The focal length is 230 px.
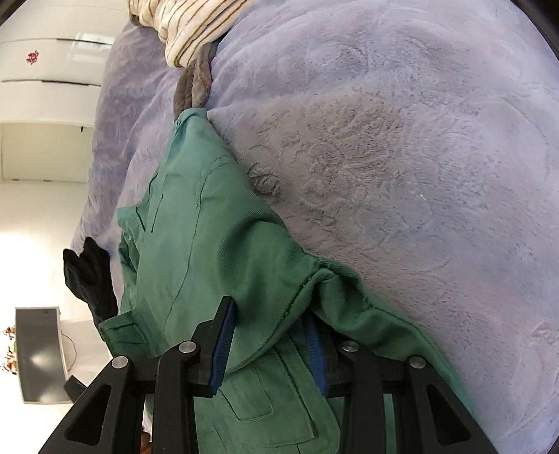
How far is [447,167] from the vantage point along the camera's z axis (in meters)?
0.075

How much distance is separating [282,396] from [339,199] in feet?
0.380

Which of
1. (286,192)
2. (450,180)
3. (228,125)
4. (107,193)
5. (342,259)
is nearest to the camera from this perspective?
(450,180)

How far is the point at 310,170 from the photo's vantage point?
0.410 feet

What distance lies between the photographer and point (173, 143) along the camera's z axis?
0.657 feet

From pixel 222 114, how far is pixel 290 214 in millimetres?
129

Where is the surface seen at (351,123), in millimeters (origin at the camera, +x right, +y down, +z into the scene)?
(38, -54, 108)

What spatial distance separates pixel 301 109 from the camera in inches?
5.20

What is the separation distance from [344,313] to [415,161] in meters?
0.071

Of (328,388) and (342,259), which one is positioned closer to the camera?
(328,388)

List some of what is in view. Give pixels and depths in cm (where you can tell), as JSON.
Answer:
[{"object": "bedspread", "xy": [405, 157], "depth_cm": 8.9}, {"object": "grey box", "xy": [40, 357]}]

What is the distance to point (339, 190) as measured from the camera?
0.366 feet

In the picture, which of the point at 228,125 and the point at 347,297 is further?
the point at 228,125

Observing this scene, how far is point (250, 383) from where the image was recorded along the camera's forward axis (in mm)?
124

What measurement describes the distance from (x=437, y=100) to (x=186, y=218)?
0.585 ft

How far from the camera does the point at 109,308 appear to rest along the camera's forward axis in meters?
0.496

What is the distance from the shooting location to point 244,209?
0.124m

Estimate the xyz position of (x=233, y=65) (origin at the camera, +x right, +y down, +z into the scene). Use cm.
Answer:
(-4.3, -16.2, 18.8)
